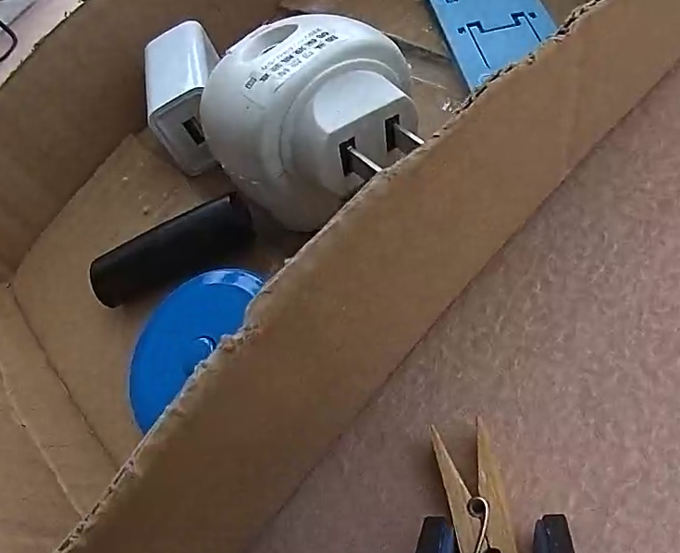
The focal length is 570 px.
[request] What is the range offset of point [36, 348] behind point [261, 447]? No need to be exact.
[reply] 3 inches.
